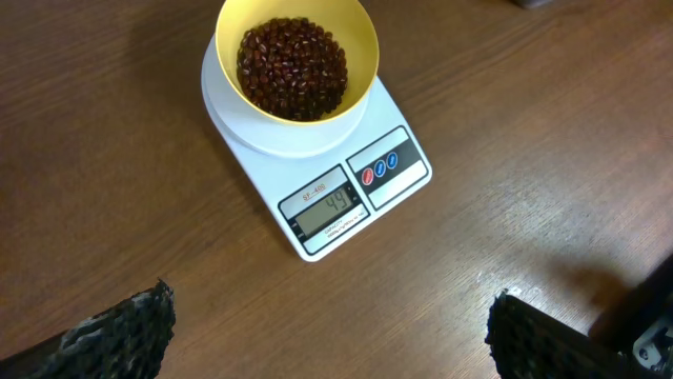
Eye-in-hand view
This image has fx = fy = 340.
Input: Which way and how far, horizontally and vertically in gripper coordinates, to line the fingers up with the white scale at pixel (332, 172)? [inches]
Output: It's 0.2 in to the left and 1.9 in down.
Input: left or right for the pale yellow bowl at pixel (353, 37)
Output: From what I can see, right.
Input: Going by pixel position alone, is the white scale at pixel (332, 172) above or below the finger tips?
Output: The white scale at pixel (332, 172) appears above the finger tips in the picture.
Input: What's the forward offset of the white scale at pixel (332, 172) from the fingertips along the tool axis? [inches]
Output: Something like 8.4 in.
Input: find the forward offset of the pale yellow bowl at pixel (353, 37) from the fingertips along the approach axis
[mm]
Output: 239 mm from the fingertips.
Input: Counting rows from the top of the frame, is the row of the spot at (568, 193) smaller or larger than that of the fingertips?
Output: The row number is smaller for the spot at (568, 193).
